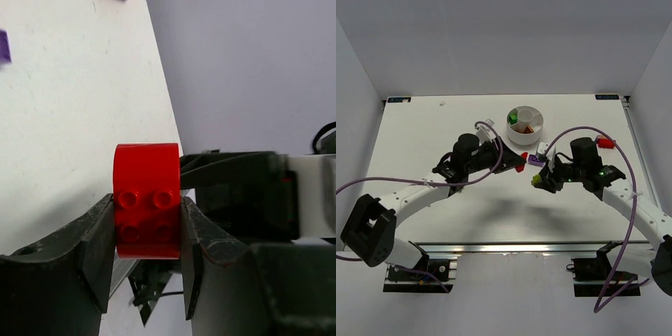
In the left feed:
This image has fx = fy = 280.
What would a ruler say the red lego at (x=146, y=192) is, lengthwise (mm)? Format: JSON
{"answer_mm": 59}
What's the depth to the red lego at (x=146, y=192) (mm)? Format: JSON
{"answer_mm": 132}
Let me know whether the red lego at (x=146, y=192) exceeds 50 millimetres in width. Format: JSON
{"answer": false}
